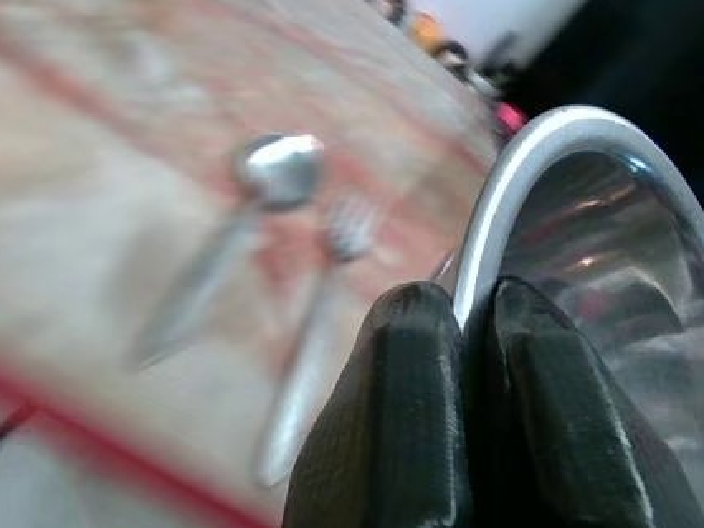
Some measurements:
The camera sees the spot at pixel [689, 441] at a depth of 16.7 cm.
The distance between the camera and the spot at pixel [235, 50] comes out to 45.1 cm.
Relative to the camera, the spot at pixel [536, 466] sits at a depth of 6.0 cm.
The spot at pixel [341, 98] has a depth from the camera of 53.0 cm.
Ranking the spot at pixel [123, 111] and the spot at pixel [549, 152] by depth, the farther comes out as the spot at pixel [123, 111].
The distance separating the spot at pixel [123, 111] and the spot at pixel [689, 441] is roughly 26.1 cm.
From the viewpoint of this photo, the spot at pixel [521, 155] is 10.9 cm away.
